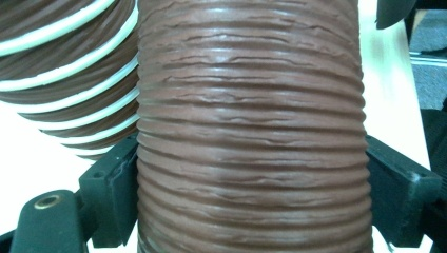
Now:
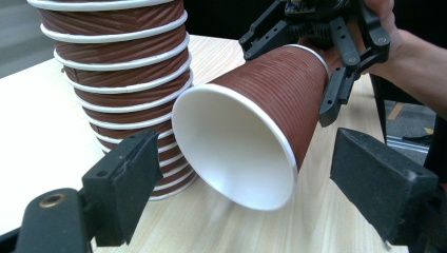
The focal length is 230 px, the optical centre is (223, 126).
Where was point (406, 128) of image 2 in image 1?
[426, 39]
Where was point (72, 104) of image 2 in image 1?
hidden
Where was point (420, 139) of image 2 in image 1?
[440, 52]
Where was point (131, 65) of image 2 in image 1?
[26, 44]
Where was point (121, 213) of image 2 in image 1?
on the gripper
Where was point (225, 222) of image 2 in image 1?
hidden
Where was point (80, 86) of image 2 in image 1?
out of view
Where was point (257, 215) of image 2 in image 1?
hidden
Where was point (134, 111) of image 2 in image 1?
[68, 106]
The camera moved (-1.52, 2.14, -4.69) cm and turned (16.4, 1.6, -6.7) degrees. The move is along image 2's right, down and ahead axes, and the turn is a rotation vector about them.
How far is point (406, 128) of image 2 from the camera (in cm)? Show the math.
In image 1: (426, 39)
Lens distortion: small
With the camera's turn undone = (426, 39) rotated by (-16.4, -1.6, 6.7) degrees = (410, 131)
Disparity in x = 410 - 406 = 4 px, too small to triangulate
Depth by eye: about 143.8 cm
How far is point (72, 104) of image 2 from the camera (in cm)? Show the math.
In image 1: hidden, so can't triangulate
Depth by eye: about 33.5 cm
